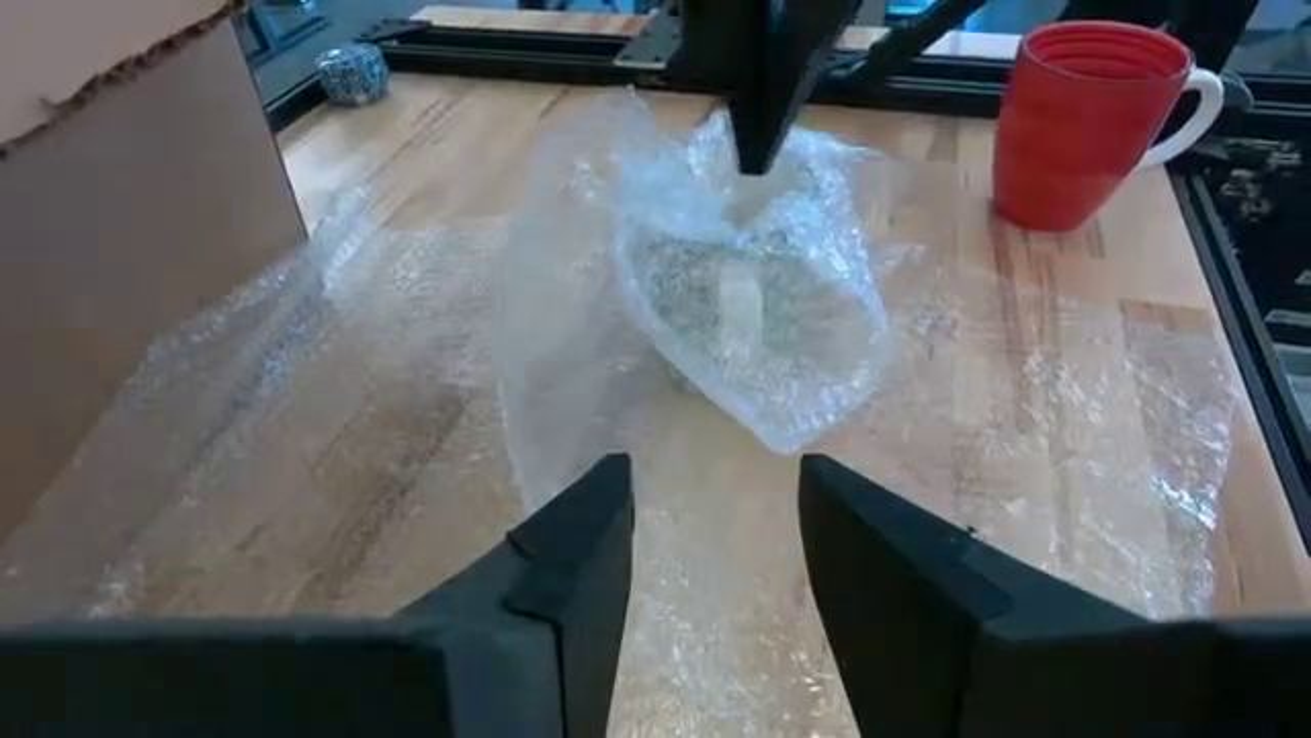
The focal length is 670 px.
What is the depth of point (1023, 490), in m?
0.302
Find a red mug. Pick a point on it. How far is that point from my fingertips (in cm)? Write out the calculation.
Where the fingertips would meet: pixel (722, 491), depth ≈ 11.0 cm
Red mug: pixel (1084, 119), depth ≈ 36.8 cm
Forward = object depth - fingertip depth = 36.8 - 11.0 = 25.8 cm
Right of the fingertips ≈ 22.8 cm
Down from the fingertips ≈ -16.2 cm
Distance = √(forward² + right² + down²) = √(25.8² + 22.8² + (-16.2)²) = 38.1 cm
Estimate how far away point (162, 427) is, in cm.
32.8
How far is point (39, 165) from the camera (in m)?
0.243
